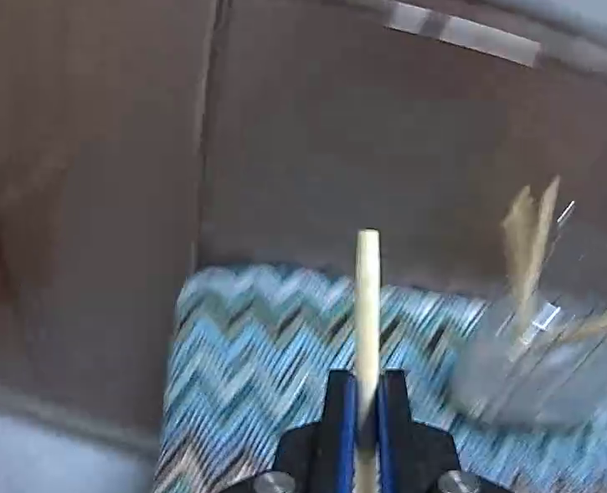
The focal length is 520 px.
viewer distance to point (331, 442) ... 9.0 centimeters
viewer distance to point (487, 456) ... 36.1 centimeters
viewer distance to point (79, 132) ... 43.6 centimeters
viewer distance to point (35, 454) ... 75.5 centimeters
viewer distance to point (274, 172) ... 44.1 centimeters
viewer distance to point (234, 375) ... 38.7 centimeters
